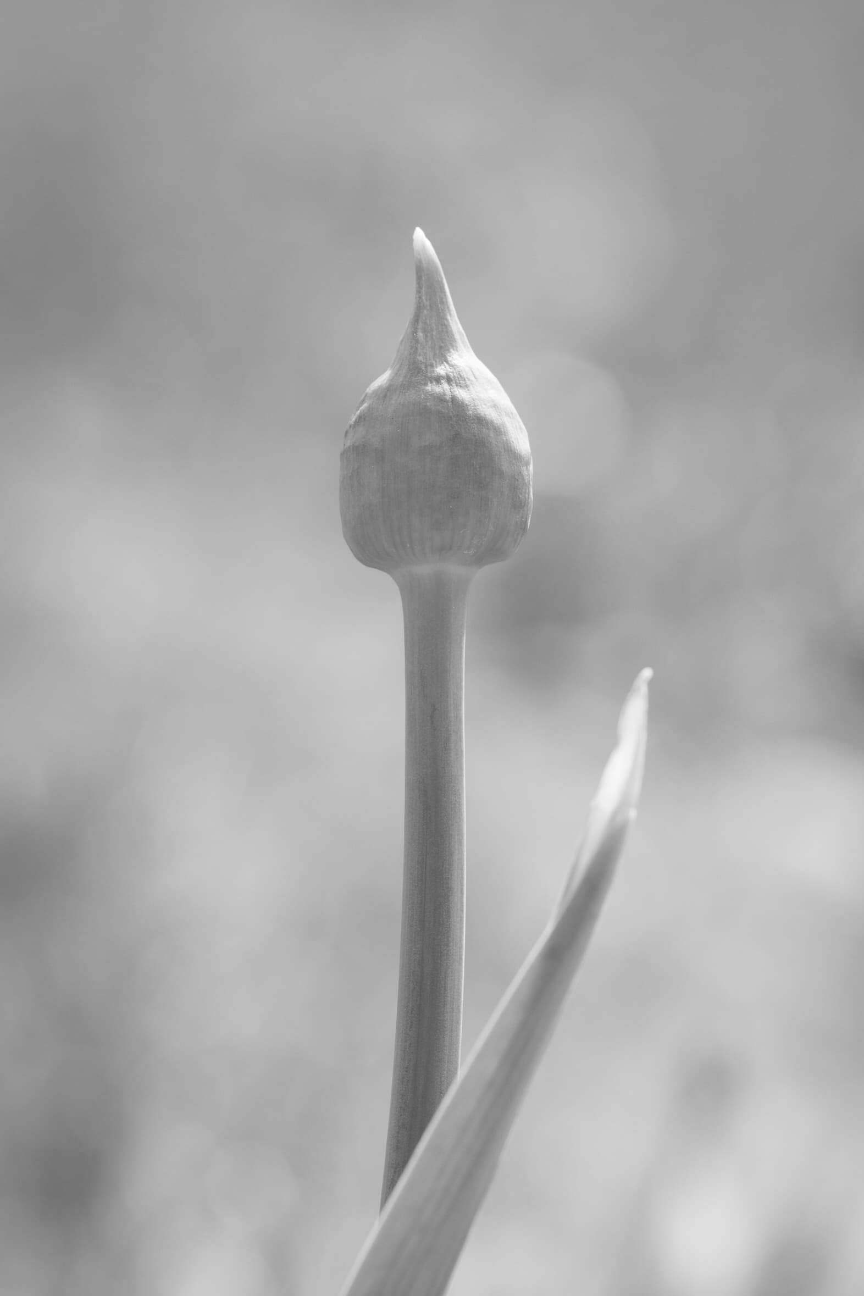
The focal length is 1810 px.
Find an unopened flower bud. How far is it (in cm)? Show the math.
Location: (436, 447)
Edges: (422, 232), (433, 564)
Size in the image = √((433 − 422)² + (564 − 232)²) = 332 px
True size ≈ 4.2 cm
Depth = focal length × true size ÷ size in the image = 1810 × 4.2 ÷ 332 = 22.9 cm
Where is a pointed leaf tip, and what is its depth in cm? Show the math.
Location: (627, 753)
Edges: (614, 813), (647, 666)
Size in the image = √((647 − 614)² + (813 − 666)²) = 151 px
True size ≈ 1.9 cm
Depth = focal length × true size ÷ size in the image = 1810 × 1.9 ÷ 151 = 22.8 cm
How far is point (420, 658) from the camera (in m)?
0.24
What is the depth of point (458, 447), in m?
0.23
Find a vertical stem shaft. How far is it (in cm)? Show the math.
Location: (429, 862)
Edges: (382, 1199), (439, 572)
Size in the image = √((439 − 382)² + (1199 − 572)²) = 630 px
True size ≈ 8.0 cm
Depth = focal length × true size ÷ size in the image = 1810 × 8.0 ÷ 630 = 23.0 cm
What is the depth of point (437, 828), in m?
0.23
